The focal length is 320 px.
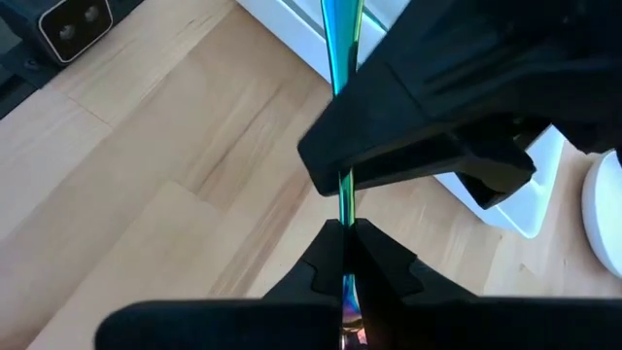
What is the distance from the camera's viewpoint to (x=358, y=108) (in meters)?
0.084

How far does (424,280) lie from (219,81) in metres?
0.221

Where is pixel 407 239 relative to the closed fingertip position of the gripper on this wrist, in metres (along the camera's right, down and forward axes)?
(0.083, 0.044, 0.199)

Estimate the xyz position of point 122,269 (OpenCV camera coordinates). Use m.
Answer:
(-0.121, 0.060, 0.199)

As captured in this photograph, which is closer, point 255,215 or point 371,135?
point 371,135

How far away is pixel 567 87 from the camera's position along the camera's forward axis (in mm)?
68

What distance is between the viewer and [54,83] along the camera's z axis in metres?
0.193

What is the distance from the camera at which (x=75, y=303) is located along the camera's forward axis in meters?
0.186

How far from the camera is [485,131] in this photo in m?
0.111

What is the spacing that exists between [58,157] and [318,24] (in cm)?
22.0

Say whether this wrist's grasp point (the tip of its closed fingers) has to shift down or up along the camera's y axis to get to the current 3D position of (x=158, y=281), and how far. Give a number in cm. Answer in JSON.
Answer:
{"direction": "down", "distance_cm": 5.1}

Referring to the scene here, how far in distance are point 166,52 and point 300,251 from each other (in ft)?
0.592

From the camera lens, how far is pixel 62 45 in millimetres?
177

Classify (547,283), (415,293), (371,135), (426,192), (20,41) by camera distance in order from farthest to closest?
1. (547,283)
2. (426,192)
3. (20,41)
4. (371,135)
5. (415,293)

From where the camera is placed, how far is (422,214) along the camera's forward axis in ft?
1.053

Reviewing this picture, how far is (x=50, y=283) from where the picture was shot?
0.596ft

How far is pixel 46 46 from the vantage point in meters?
0.169

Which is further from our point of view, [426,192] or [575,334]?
[426,192]

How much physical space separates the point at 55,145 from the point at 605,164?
662 mm

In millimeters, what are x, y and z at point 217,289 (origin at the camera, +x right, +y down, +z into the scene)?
(-68, 80, 223)

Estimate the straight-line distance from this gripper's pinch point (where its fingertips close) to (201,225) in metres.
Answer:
0.146

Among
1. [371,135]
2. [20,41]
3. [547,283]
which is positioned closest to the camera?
[371,135]

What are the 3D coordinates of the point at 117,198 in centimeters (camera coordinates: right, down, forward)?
(-12.6, 1.4, 20.2)

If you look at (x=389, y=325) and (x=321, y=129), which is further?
(x=321, y=129)

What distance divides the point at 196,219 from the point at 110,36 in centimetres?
13.7

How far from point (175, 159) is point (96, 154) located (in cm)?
4.7

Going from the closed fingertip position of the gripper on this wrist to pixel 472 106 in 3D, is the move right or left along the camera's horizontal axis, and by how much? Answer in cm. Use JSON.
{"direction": "right", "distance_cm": 2.8}
